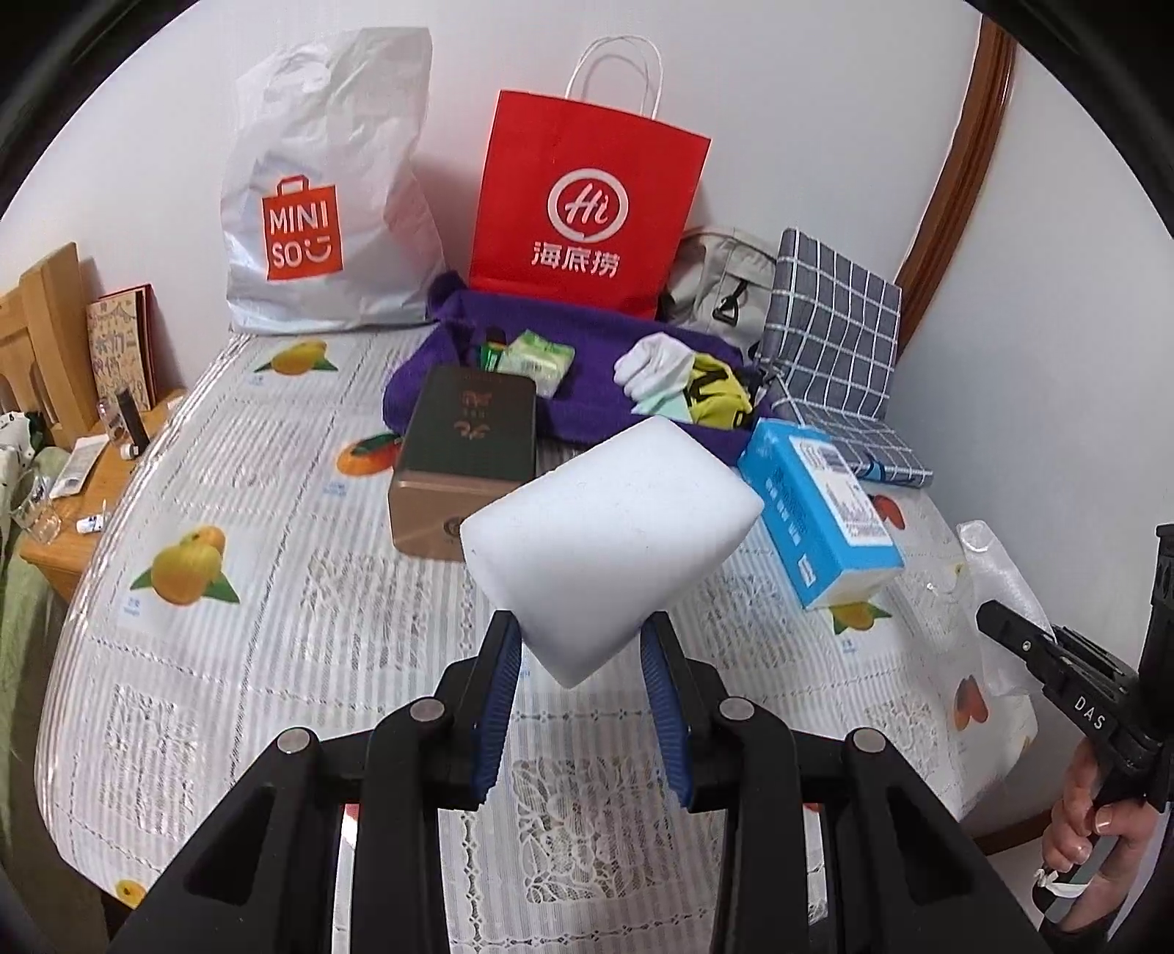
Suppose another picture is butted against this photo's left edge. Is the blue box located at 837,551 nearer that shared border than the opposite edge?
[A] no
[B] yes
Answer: [A] no
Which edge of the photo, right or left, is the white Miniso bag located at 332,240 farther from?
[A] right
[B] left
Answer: [A] right
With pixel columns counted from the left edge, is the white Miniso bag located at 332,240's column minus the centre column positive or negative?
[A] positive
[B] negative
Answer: [B] negative
